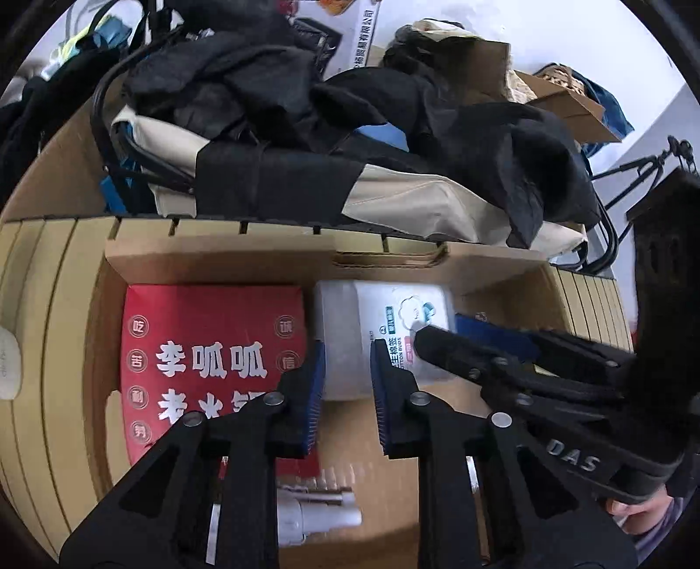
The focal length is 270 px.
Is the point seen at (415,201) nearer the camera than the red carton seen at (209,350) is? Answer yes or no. no
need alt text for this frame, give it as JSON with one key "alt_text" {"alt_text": "Wrist-camera view of a black gripper over an open cardboard box holding several items, with dark clothing piled behind it"}
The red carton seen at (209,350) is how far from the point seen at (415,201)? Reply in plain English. The 3D distance between the point seen at (415,201) and the red carton seen at (209,350) comes to 23.0cm.
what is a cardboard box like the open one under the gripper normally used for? It's normally used for storing or shipping items.
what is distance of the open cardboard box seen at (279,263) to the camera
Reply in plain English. Along the camera's viewing axis, the open cardboard box seen at (279,263) is 12.7cm out.
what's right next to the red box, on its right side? a translucent white plastic box
